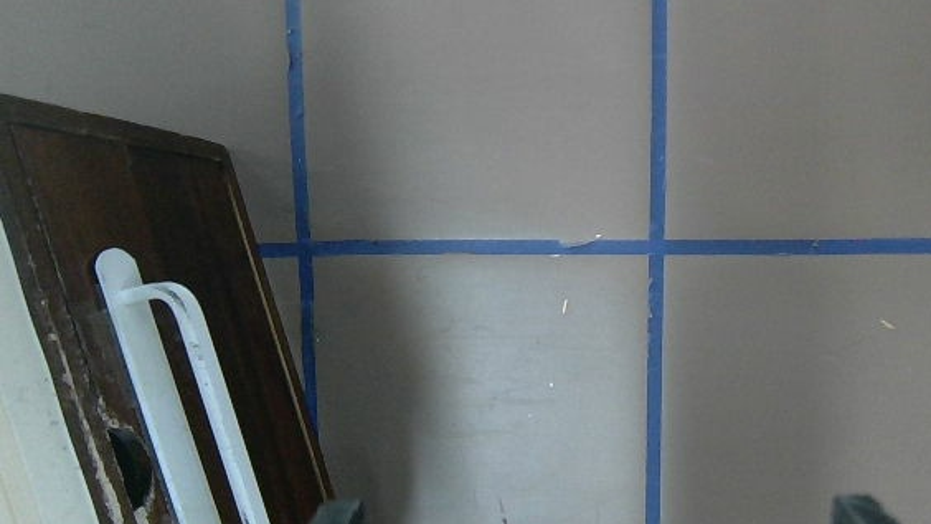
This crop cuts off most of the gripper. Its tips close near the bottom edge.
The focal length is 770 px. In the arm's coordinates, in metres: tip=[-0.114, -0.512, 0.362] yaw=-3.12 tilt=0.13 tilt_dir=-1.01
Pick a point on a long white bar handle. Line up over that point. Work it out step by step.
Long white bar handle: at (126, 293)
Going straight down, the gripper lands at: (608, 335)
Error right in the picture ≈ -0.227 m
Error up in the picture ≈ 0.038 m
Picture right, in the arm's axes = (cos(yaw), sin(yaw)) = (cos(-3.12), sin(-3.12)) = (-1.000, -0.022)
Picture up, in the arm's axes = (-sin(yaw), cos(yaw)) = (0.022, -1.000)
Move = error right × picture right + error up × picture up = -0.227 × (-1.000, -0.022) + 0.038 × (0.022, -1.000) = (0.228, -0.033) m
Target = tip + move = (-0.114, -0.512) + (0.228, -0.033) = (0.114, -0.545) m
Distance to move = √(0.228² + (-0.033)²) = 0.230 m
Already lined up (within 0.02 m)? 0.230 ≥ 0.02, so no
